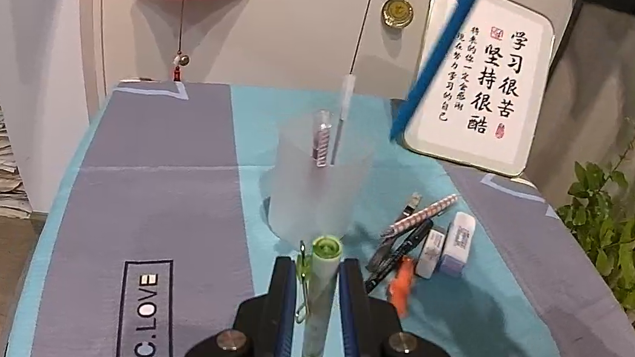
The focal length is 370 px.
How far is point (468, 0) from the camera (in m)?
0.17
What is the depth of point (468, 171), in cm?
46.8
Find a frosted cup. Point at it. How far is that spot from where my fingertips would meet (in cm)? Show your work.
Where the fingertips would meet: pixel (321, 272), depth ≈ 13.1 cm
Frosted cup: pixel (311, 199), depth ≈ 27.3 cm
Ahead = object depth - fingertip depth = 27.3 - 13.1 = 14.2 cm
Right of the fingertips ≈ -0.7 cm
Down from the fingertips ≈ -1.7 cm
Straight-line distance = √(ahead² + right² + down²) = √(14.2² + (-0.7)² + (-1.7)²) = 14.3 cm
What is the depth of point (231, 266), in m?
0.28
